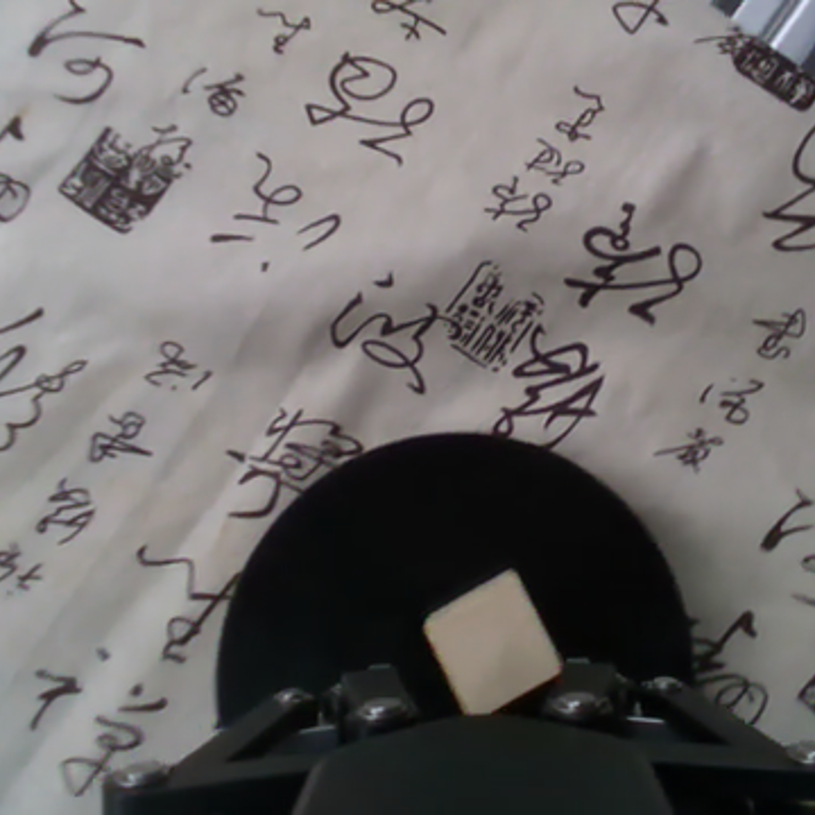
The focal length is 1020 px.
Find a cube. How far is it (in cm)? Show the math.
Location: (492, 641)
Opposite edges: (464, 595), (518, 696)
Size in pixels = sqrt((518 - 464)^2 + (696 - 595)^2) = 115 px
True size ≈ 3.4 cm
Distance from the camera = focal length * true size / size in pixels = 1020 * 3.4 / 115 = 30.2 cm
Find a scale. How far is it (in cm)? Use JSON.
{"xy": [379, 569], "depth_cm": 32.0}
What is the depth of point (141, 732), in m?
0.328
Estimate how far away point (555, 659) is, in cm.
28.6
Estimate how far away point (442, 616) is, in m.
0.298
